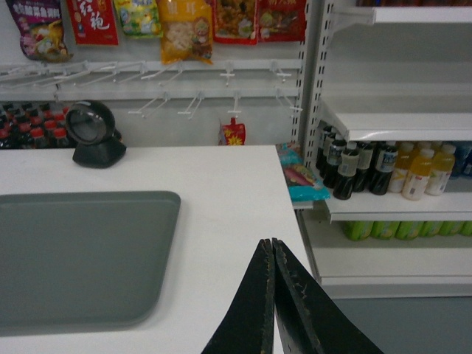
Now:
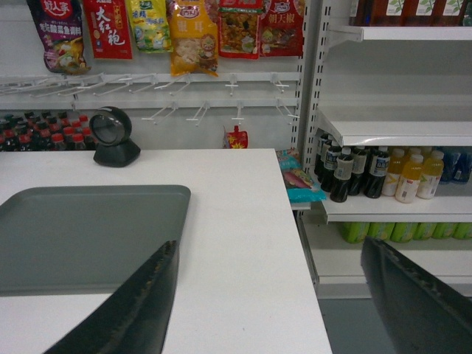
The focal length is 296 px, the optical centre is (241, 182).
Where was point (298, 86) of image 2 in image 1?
[299, 75]
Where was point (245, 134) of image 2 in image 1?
[242, 127]
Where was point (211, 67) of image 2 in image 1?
[205, 54]
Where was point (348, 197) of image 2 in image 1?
[352, 194]
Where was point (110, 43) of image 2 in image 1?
[94, 27]
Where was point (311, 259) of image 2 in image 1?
[313, 259]
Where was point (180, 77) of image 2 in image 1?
[171, 64]
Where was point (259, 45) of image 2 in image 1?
[258, 29]
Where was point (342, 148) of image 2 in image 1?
[347, 143]
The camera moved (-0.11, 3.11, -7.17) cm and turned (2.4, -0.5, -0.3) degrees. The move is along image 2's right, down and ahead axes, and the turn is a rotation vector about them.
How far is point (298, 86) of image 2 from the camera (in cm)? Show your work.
Same point in image 1: (299, 75)
Lens distortion: small
Without the rotation = (299, 75) rotated by (-2.4, 0.5, 0.3) degrees = (301, 89)
Parallax in x = 301 - 298 = 3 px, too small to triangulate
Depth by eye ≈ 115.0 cm
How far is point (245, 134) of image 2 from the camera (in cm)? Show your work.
Same point in image 1: (242, 127)
Lens distortion: small
Without the rotation = (242, 127) rotated by (-2.4, 0.5, 0.3) degrees = (245, 140)
Parallax in y = 140 - 134 = 6 px, too small to triangulate
Depth by eye ≈ 117.7 cm
